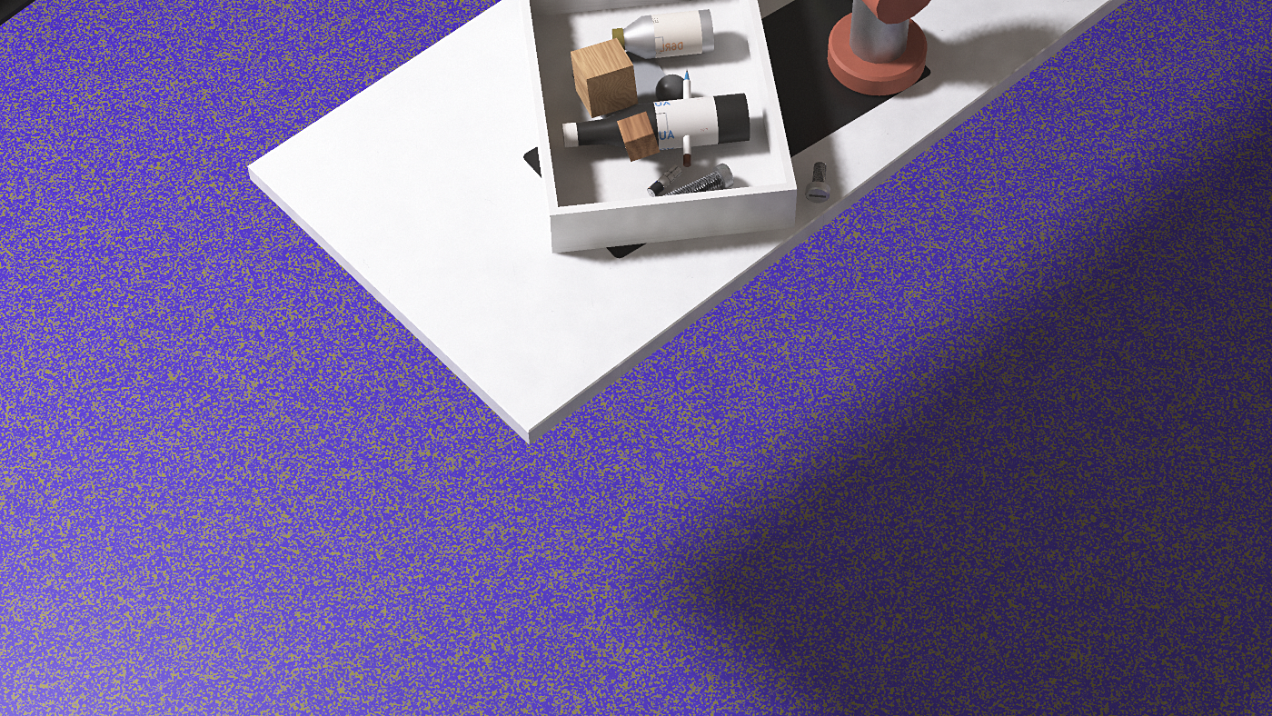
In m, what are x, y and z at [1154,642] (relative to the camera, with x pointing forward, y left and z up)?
(3.733, -0.765, -0.420)

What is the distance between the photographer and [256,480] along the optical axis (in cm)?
391.1

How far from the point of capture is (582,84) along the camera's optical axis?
10.313ft

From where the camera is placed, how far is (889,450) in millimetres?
3931

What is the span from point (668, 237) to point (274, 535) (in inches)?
41.22

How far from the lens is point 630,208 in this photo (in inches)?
119.66

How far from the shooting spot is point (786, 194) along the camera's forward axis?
3056mm

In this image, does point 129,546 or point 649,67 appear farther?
point 129,546

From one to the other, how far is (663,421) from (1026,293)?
639 mm

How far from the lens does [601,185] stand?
3148mm

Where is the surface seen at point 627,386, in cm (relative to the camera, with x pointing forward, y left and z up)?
(400.5, 1.4, -4.5)

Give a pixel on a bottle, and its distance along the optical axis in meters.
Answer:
(668, 34), 3.223 meters

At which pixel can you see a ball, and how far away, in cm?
(670, 88), 318.3 cm

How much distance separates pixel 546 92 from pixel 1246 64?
1.646 meters

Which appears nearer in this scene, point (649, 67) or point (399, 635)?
point (649, 67)

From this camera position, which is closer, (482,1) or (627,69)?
(627,69)

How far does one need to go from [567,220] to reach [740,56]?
1.265 ft

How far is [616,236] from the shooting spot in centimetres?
308.1

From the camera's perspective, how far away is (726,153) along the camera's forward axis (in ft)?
10.421
